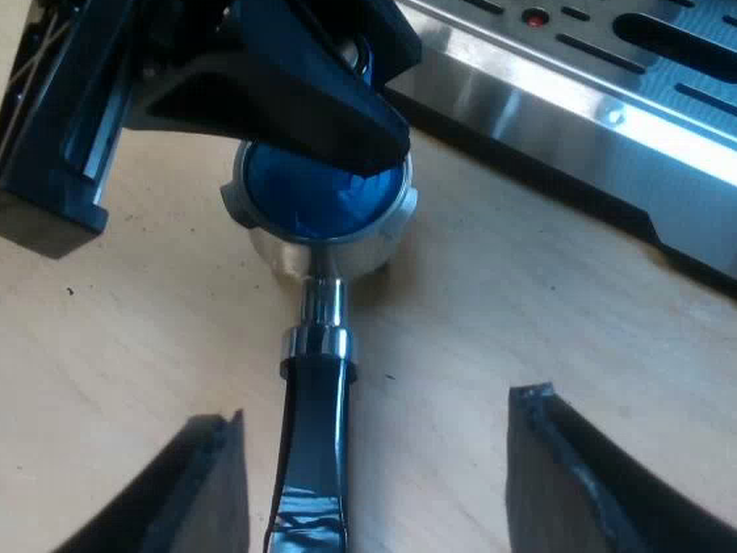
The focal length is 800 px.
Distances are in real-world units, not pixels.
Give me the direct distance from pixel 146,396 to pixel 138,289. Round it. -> Around 5 cm
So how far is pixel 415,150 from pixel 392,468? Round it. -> Around 15 cm
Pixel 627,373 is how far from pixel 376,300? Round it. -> Around 10 cm
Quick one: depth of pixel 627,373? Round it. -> Around 30 cm
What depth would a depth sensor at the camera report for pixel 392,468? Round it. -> Around 28 cm
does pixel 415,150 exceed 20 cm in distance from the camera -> Yes
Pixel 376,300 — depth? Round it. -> Around 31 cm
